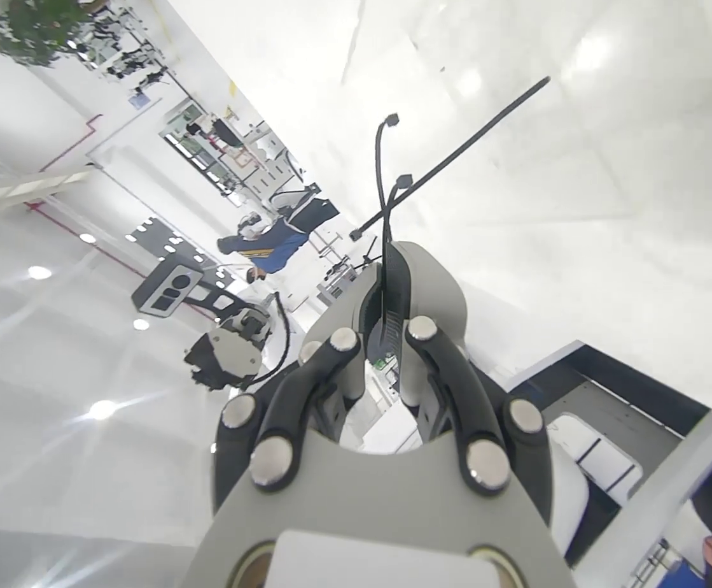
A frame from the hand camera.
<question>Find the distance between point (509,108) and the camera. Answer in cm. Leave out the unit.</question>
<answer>10.8</answer>
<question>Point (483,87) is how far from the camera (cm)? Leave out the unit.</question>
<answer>11.1</answer>
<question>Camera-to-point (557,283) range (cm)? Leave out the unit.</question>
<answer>18.5</answer>
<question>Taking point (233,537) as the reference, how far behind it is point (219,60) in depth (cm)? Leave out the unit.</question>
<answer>40.8</answer>
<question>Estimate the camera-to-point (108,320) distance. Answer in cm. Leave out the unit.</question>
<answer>503.8</answer>
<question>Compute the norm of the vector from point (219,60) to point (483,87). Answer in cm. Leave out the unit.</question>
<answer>55.3</answer>
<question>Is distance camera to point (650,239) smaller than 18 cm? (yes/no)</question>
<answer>Yes.</answer>
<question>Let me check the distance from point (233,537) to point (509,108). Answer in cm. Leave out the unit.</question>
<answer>15.9</answer>
